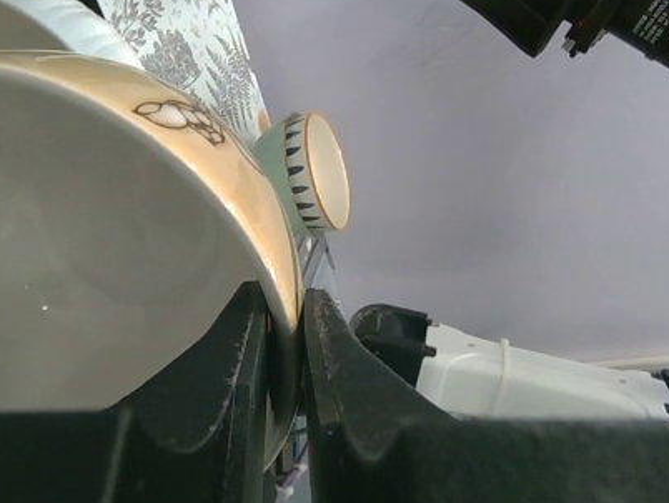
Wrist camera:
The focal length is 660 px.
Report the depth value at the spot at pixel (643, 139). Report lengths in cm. I'd say 71.5 cm.
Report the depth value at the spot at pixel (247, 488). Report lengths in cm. I'd say 9.2 cm.
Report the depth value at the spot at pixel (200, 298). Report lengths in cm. I'd say 16.9 cm.
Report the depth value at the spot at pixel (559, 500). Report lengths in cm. I'd say 3.3 cm.
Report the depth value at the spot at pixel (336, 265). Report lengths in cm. I'd say 85.6 cm.
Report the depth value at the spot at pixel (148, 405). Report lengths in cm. I'd say 8.0 cm.
